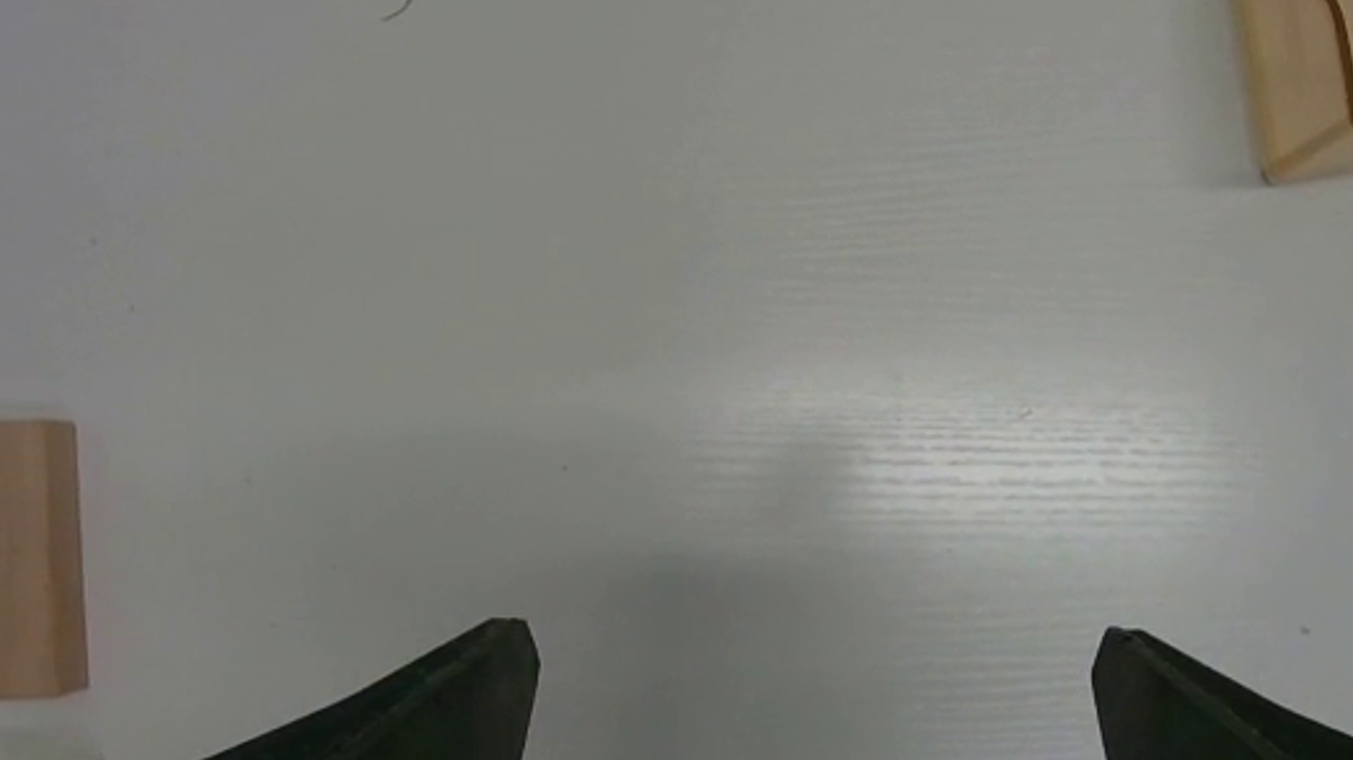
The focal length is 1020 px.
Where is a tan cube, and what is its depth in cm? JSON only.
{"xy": [34, 644], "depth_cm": 32.0}
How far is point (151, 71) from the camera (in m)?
0.331
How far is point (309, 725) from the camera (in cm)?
10.1
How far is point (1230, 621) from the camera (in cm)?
34.2
